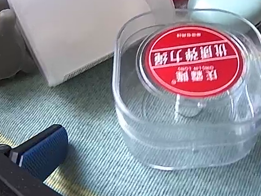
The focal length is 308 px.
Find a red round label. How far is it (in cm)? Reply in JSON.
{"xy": [195, 94], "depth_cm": 12.3}
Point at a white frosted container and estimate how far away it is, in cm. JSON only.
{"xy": [88, 7], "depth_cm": 15.6}
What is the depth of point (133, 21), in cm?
15.8
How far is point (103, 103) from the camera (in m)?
0.165
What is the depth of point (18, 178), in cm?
6.9
